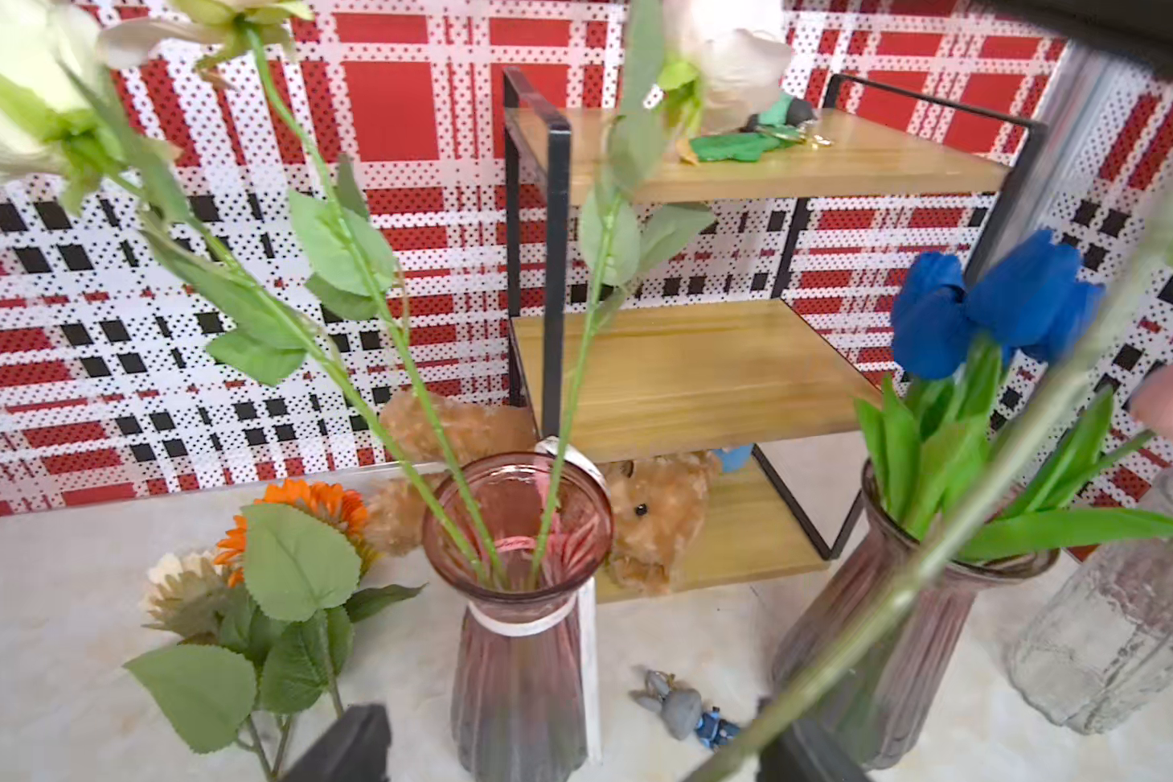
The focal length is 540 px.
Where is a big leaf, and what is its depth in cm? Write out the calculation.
Pixel: (198, 679)
Edge pixels: (172, 646), (238, 730)
Span in the image = √((238 − 172)² + (730 − 646)²) = 107 px
Physical span ≈ 7.5 cm
Depth = focal length × physical span / span in the image = 540 × 7.5 / 107 = 37.9 cm
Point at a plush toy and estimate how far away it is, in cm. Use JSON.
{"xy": [658, 487], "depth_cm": 46.1}
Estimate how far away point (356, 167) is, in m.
0.472
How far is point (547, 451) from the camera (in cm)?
32.0
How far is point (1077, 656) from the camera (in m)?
0.400
